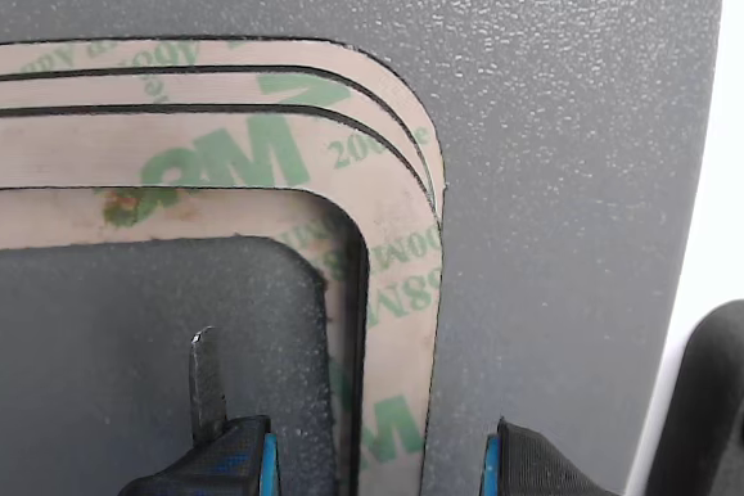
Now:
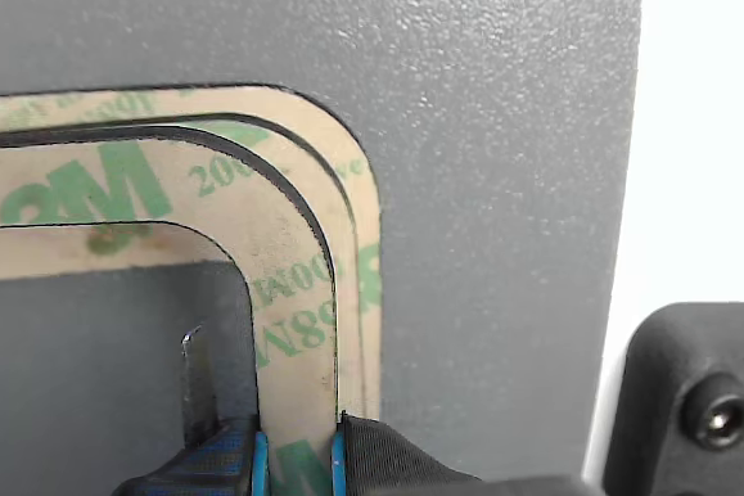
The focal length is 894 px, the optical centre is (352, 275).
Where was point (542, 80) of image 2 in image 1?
[620, 53]
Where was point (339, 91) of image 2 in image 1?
[401, 51]
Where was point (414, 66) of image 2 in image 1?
[484, 29]
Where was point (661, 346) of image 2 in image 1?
[724, 346]
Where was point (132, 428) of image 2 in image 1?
[145, 420]
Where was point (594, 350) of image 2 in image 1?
[653, 348]
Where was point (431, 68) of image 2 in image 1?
[502, 32]
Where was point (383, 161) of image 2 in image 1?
[445, 131]
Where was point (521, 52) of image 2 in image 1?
[598, 21]
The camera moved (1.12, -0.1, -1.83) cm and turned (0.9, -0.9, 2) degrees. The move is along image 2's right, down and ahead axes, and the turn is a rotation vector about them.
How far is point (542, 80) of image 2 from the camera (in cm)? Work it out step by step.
In image 1: (620, 53)
Lens distortion: too large to triangulate
Depth ≈ 16.0 cm
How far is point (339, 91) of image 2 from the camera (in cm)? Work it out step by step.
In image 1: (401, 51)
Lens distortion: small
Without the rotation = (401, 51) rotated by (-0.9, 0.9, -2) degrees = (407, 64)
Parallax in x = 407 - 339 = 68 px
Pixels from centre = 407 - 352 = 55 px
Depth = (focal length * move right - pixels from centre * move ahead) / parallax = (894 * 1.12 - 55 * (-1.83)) / 68 = (1001.28 - (-100.65)) / 68 = 1101.93 / 68 = 16.2 cm
